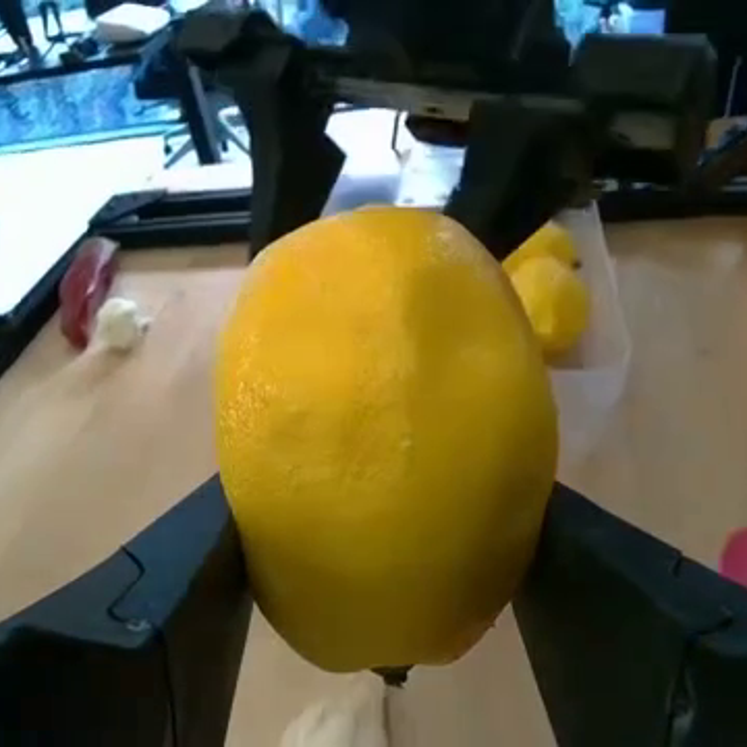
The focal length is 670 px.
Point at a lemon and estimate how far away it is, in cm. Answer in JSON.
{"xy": [386, 432], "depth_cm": 7.8}
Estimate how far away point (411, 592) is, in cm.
8.1
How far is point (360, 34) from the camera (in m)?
0.22
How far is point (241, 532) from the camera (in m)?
0.09
